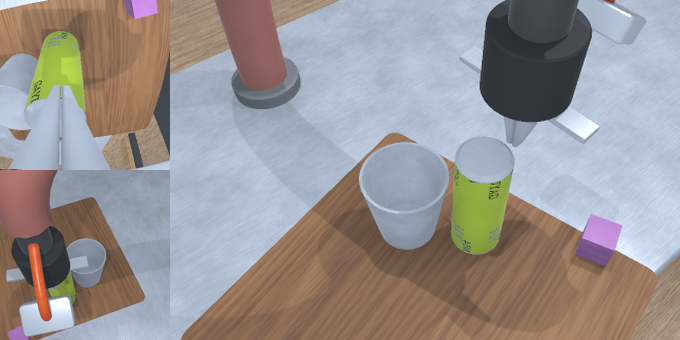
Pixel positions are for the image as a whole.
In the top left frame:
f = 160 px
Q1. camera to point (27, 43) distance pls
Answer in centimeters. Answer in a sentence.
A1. It's 22.4 cm away.

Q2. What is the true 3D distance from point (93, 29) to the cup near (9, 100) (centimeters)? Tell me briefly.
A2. Approximately 16.8 cm.

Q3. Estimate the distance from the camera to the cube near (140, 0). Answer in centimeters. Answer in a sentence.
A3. The cube near (140, 0) sits about 16.6 cm away.

